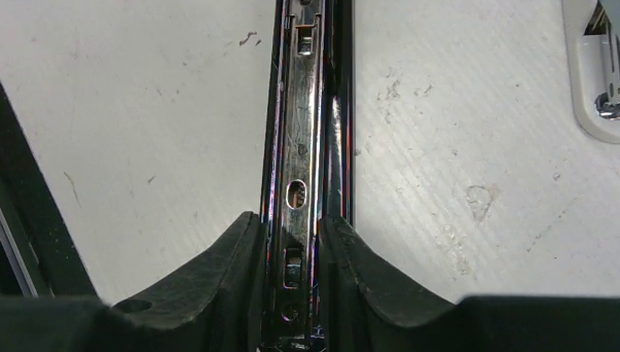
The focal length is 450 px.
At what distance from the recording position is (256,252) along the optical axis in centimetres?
13.2

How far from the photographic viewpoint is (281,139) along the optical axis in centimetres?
16.0

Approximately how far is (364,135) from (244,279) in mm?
91

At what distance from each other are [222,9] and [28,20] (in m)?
0.099

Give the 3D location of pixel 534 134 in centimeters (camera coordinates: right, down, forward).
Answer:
(8.3, -1.6, 16.6)

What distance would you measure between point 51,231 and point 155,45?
92 mm

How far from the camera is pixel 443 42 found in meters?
0.178

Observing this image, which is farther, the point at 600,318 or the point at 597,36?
the point at 597,36

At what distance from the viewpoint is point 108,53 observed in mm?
200

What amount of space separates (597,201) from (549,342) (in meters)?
0.153

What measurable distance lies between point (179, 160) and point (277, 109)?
0.052m

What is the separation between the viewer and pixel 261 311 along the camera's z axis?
14.4 centimetres

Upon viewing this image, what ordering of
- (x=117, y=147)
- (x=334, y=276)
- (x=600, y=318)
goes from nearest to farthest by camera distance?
(x=600, y=318), (x=334, y=276), (x=117, y=147)

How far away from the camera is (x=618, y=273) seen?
15.4cm

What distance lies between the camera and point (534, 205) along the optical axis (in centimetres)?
16.2

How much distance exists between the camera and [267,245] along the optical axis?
0.151 meters

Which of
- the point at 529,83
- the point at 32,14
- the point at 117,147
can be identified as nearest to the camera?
the point at 529,83

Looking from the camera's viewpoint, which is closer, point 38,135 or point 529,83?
point 529,83

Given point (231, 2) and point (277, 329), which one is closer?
point (277, 329)

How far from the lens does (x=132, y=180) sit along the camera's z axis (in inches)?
7.35

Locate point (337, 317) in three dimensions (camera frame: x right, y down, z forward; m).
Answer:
(0.006, 0.032, 0.102)

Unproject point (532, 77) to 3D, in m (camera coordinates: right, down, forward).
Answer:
(0.085, -0.037, 0.170)

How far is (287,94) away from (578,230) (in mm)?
114
